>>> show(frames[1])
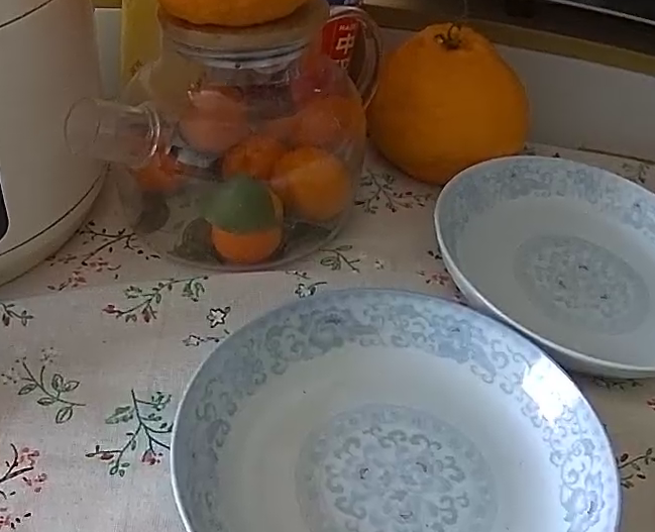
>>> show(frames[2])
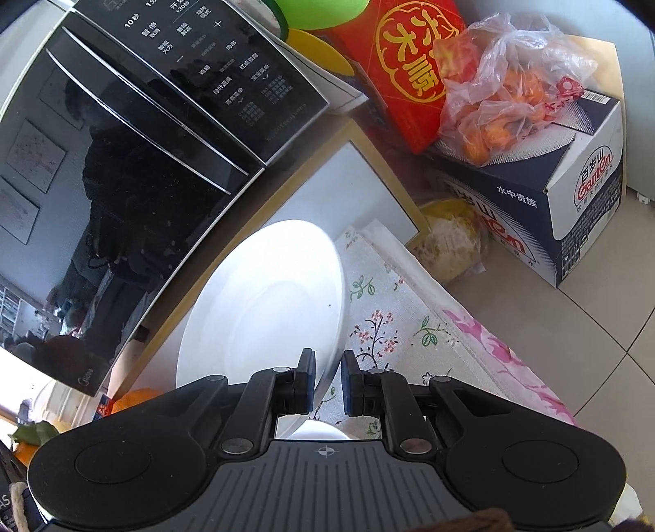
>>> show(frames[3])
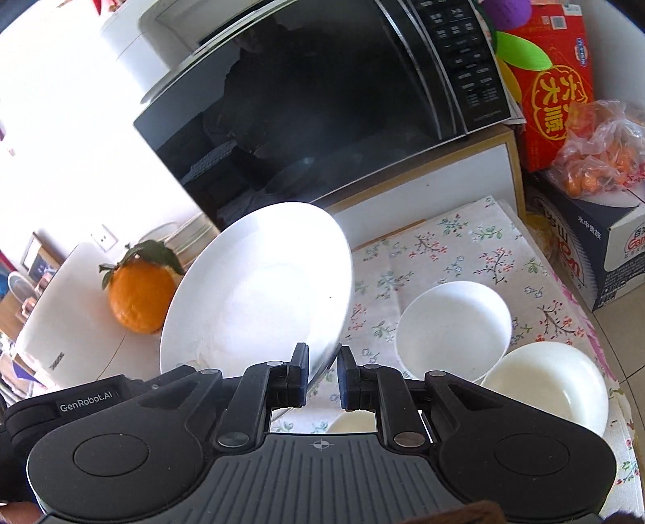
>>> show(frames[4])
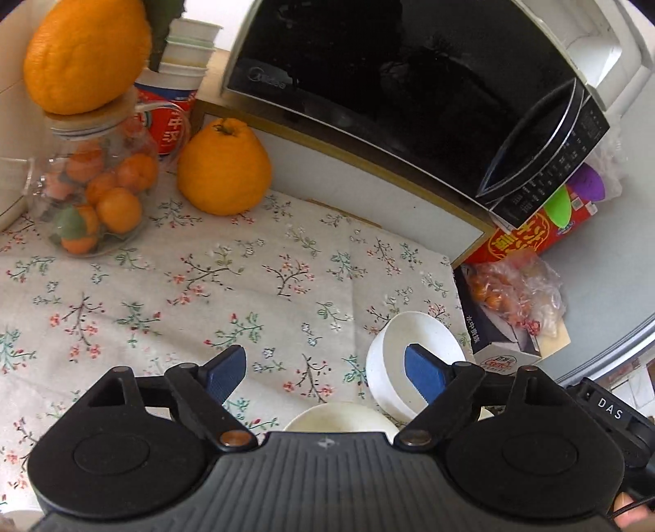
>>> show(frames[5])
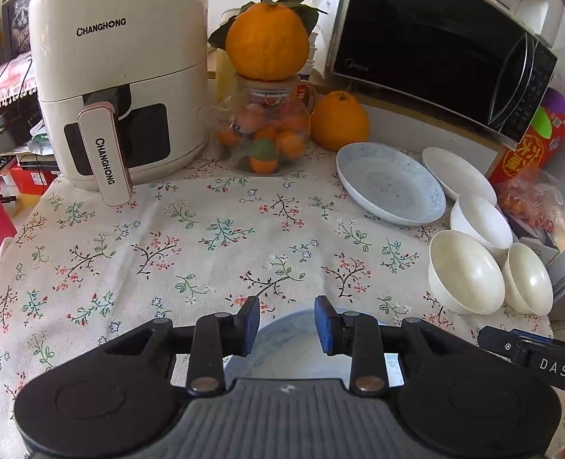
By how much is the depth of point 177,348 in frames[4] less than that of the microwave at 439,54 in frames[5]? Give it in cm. 13.7 cm
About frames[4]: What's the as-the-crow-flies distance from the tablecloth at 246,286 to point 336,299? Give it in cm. 9.5 cm
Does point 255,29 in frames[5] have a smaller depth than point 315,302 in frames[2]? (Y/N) N
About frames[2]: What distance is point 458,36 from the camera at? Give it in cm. 29.8 cm
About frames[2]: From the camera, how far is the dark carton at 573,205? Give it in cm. 29.6 cm
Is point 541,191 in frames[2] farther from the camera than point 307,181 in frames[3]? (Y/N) N
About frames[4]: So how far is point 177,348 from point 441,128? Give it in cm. 33.8 cm
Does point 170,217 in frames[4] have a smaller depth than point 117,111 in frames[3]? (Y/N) Y
